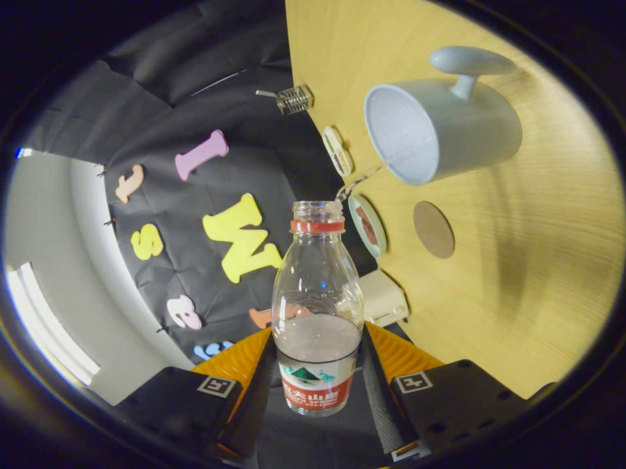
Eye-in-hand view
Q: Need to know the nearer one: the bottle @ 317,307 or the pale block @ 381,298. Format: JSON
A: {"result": "bottle"}
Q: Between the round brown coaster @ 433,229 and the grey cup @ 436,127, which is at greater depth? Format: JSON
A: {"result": "round brown coaster"}
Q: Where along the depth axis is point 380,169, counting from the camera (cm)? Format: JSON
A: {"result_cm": 42.3}
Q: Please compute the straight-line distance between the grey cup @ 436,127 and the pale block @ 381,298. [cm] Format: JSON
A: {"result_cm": 54.8}
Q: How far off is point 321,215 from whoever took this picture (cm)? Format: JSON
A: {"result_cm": 10.9}
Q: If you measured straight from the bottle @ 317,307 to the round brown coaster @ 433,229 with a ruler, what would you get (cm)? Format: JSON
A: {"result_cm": 29.1}
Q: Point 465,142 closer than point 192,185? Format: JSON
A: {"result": true}
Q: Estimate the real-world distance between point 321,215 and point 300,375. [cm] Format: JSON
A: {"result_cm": 10.8}
